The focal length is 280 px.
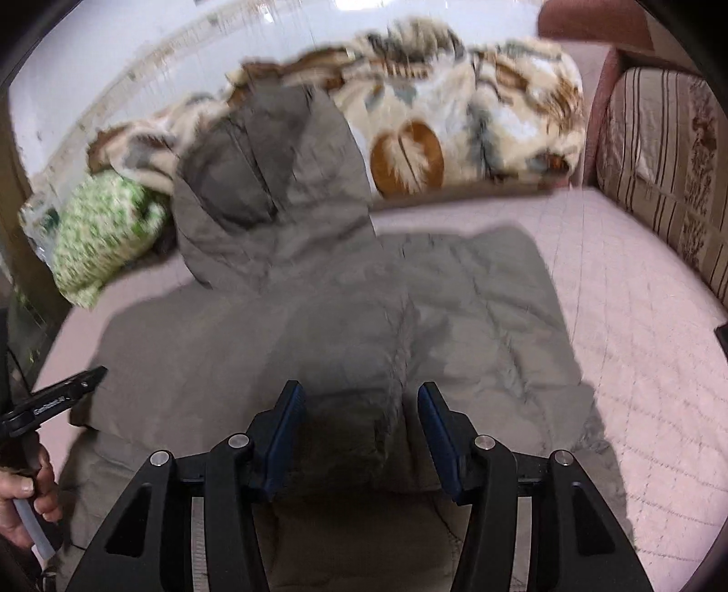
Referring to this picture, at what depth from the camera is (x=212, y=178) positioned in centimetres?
32.1

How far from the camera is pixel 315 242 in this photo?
0.289 metres

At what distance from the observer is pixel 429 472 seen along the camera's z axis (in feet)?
0.393

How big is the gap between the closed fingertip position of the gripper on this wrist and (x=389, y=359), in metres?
0.034

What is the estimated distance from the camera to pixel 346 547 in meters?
0.105

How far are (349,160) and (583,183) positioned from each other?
504 mm

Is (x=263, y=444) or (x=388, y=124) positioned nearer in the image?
(x=263, y=444)

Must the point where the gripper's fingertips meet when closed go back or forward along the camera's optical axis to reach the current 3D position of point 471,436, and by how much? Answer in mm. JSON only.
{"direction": "back", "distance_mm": 49}

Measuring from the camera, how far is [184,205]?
12.18 inches

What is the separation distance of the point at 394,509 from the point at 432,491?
22 mm

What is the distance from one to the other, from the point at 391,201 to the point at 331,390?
334 mm

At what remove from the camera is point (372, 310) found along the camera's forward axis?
189 mm

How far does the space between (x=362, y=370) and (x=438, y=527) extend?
0.097 metres

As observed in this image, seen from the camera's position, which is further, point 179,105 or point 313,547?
point 179,105

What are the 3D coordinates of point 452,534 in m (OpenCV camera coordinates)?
(0.046, 0.109, 0.101)

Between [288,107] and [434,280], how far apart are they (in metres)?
0.278

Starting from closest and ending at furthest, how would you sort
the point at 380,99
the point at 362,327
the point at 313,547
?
the point at 313,547
the point at 362,327
the point at 380,99

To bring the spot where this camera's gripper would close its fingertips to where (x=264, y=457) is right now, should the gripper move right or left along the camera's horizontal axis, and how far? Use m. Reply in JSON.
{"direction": "left", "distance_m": 0.028}

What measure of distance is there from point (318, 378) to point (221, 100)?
60.9 cm

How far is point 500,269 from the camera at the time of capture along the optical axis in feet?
0.593

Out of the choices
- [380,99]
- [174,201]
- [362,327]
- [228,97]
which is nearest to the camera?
[362,327]

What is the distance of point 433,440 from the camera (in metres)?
0.091

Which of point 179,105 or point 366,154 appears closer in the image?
point 366,154

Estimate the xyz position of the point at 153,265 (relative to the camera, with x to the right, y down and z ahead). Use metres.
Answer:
(-0.449, -0.105, 0.483)

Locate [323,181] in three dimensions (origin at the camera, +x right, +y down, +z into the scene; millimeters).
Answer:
(-39, -146, 282)

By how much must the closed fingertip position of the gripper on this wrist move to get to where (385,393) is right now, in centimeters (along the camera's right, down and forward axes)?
(1.2, 0.5, 1.3)

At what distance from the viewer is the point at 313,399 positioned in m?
0.145
